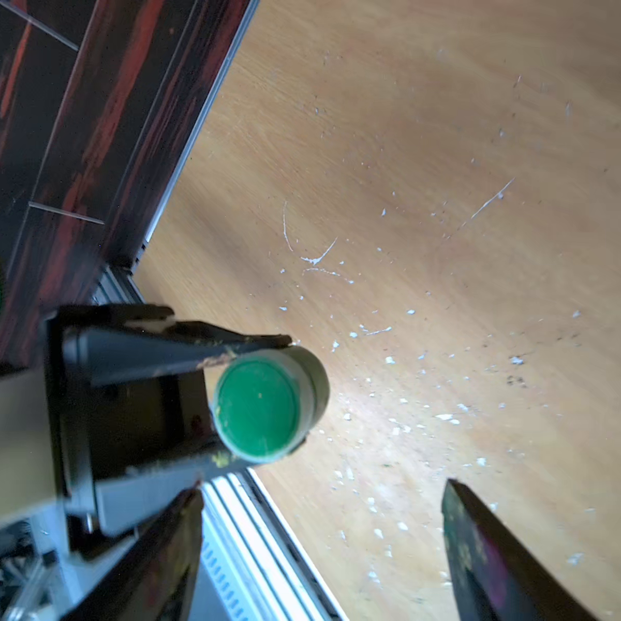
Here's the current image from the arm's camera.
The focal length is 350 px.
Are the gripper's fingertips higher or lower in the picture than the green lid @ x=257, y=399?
lower
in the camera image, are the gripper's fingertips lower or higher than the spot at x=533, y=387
lower
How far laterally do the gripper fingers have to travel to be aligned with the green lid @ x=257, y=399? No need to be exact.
2cm left
